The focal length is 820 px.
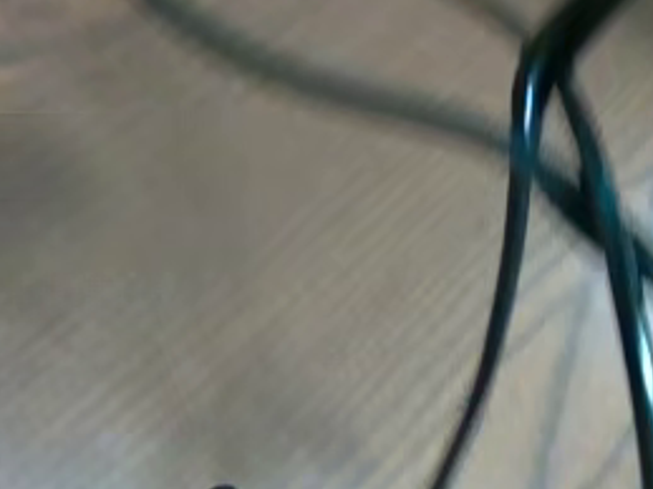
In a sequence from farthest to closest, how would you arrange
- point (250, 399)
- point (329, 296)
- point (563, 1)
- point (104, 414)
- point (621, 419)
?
1. point (563, 1)
2. point (621, 419)
3. point (329, 296)
4. point (250, 399)
5. point (104, 414)

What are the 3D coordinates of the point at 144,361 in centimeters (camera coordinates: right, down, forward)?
(-4.9, 3.3, 24.4)

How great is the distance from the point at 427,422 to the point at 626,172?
0.580 ft

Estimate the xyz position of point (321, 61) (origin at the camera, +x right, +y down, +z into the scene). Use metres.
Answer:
(0.000, -0.066, 0.303)

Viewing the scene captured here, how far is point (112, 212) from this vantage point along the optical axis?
0.821ft

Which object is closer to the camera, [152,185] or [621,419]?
[152,185]

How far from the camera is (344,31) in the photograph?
312 mm

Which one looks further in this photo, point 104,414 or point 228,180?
point 228,180

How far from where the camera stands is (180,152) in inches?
10.47

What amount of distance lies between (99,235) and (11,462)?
64 millimetres

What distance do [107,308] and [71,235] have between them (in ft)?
0.07

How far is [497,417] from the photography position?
302mm

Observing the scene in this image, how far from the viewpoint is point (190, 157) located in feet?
0.88

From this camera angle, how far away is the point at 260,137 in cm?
28.2

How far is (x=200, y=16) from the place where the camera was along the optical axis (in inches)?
11.13

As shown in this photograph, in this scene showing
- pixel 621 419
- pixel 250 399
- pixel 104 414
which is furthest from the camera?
pixel 621 419

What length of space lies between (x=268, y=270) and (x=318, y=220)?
2.8 centimetres

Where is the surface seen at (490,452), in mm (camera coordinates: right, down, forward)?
(61, 77, 296)

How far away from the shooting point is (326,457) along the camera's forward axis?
0.864 feet

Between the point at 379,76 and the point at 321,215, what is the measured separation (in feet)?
0.21

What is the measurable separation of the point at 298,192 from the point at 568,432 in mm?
145

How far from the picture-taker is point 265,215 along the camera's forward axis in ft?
0.90
